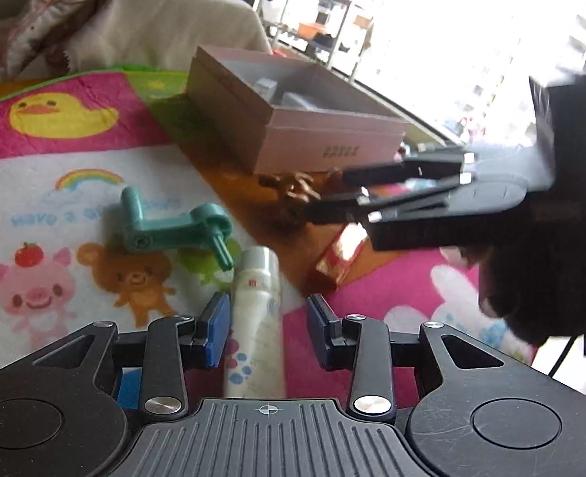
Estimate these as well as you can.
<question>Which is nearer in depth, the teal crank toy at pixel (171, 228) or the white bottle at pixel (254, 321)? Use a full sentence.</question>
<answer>The teal crank toy at pixel (171, 228) and the white bottle at pixel (254, 321) differ in depth, and the closer of them is the white bottle.</answer>
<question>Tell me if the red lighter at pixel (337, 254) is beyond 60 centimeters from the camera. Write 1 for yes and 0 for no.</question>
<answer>0</answer>
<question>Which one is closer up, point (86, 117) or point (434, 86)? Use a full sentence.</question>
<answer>In this photo, of point (86, 117) and point (434, 86), the one closer to the camera is point (86, 117).</answer>
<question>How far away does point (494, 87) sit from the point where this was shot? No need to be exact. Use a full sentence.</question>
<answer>Seen from the camera, point (494, 87) lies at a depth of 200 centimeters.</answer>
